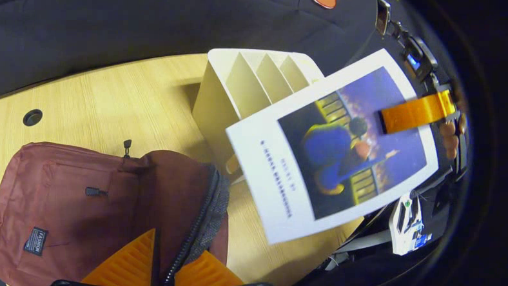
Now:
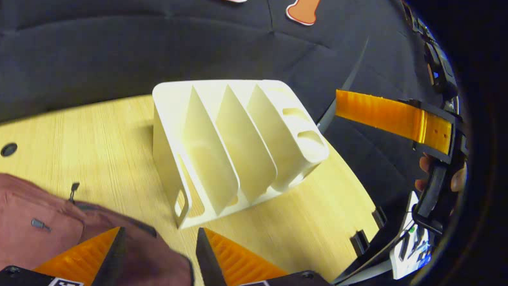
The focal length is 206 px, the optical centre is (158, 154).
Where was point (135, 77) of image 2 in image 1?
[171, 38]
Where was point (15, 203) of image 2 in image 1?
[65, 173]
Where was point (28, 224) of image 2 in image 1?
[82, 194]
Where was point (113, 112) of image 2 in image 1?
[143, 72]
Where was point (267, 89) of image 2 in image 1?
[297, 61]
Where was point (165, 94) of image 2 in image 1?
[218, 59]
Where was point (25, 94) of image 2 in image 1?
[49, 57]
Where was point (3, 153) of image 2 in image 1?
[26, 121]
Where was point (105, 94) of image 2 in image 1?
[134, 55]
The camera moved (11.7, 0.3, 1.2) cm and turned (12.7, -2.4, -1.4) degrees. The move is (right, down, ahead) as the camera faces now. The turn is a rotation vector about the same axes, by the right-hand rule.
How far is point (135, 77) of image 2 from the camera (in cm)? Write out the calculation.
In image 1: (171, 38)
Lens distortion: too large to triangulate
Depth ~ 52.2 cm
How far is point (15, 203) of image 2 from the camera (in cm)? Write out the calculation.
In image 1: (65, 173)
Lens distortion: too large to triangulate
Depth ~ 30.8 cm
